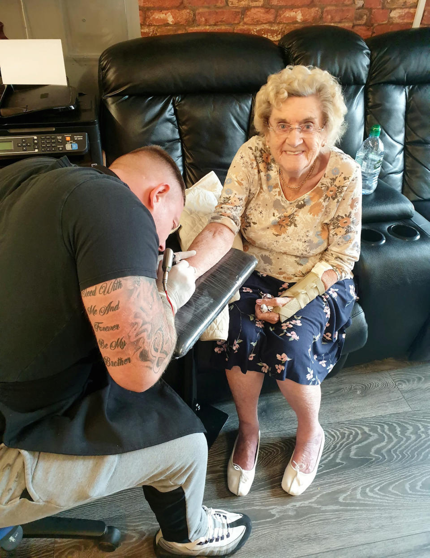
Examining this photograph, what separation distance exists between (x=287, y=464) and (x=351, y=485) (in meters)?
0.23

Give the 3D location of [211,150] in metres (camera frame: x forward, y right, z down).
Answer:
(1.91, -0.02, -0.60)

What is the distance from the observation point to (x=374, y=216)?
5.55 ft

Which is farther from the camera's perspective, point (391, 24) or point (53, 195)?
point (391, 24)

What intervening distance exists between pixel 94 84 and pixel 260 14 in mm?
904

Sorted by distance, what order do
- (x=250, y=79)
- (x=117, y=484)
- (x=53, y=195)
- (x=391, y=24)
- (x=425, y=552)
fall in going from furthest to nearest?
(x=391, y=24), (x=250, y=79), (x=425, y=552), (x=117, y=484), (x=53, y=195)

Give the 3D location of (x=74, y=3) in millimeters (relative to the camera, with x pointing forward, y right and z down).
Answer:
(1866, -639, -1252)

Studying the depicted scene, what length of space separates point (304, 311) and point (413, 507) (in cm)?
76

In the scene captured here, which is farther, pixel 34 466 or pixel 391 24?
pixel 391 24

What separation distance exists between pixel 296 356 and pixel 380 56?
1.62 meters

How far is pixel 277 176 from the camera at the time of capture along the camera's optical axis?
1.43 metres

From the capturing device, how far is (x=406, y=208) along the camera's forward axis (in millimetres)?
1724

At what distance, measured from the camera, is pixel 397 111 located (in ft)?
6.81

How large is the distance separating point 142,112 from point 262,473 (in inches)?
60.9

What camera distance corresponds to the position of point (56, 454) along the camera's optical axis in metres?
0.86

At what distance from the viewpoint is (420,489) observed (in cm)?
142

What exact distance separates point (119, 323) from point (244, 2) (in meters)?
1.93

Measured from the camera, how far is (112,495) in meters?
1.40

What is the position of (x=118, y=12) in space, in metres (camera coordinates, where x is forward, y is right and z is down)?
(1.91, -0.45, -1.24)

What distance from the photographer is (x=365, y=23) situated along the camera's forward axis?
2178 mm

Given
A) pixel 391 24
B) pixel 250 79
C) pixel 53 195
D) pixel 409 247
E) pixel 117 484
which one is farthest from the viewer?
pixel 391 24

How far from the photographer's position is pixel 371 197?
176cm
